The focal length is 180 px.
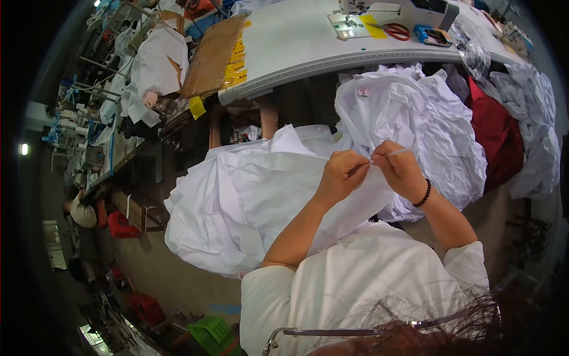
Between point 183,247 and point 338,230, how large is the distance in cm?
51.8

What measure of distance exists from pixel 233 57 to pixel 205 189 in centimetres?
55.0

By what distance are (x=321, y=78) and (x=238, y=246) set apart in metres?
1.131

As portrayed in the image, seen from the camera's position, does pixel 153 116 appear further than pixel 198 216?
Yes

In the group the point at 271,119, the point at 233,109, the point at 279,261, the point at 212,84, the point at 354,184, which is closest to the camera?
the point at 354,184

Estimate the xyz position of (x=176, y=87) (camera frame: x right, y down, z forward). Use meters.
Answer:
(-0.551, -0.404, 0.618)

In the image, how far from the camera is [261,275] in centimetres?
31.1

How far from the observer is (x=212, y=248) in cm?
53.7

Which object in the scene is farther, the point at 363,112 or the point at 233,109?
the point at 233,109

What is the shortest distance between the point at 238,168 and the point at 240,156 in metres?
0.072

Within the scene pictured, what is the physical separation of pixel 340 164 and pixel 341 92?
389 mm

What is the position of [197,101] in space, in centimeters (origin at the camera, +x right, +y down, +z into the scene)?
(-43.8, -32.6, 66.4)

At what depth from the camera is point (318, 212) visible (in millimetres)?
334

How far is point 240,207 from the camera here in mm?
603

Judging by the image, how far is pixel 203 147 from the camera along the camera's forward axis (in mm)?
1457

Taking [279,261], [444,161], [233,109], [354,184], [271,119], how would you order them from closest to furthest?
[354,184] → [279,261] → [444,161] → [271,119] → [233,109]

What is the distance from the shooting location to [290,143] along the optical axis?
26.67 inches

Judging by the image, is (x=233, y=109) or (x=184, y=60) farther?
(x=233, y=109)

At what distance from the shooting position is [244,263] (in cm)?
52.0

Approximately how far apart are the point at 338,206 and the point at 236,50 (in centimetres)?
73.6

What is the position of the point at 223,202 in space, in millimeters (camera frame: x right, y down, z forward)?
(-243, 84, 561)

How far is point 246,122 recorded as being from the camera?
34.33 inches

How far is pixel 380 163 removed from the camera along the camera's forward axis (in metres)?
0.252
